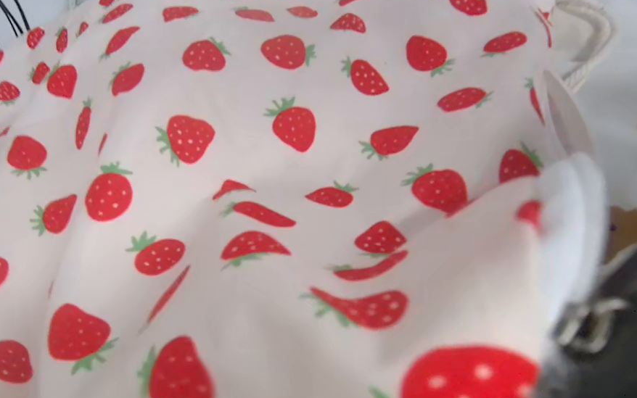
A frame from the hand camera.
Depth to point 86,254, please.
0.15 m
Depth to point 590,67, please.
0.29 m
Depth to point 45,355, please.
0.13 m
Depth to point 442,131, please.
0.18 m
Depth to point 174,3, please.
0.24 m
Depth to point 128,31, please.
0.22 m
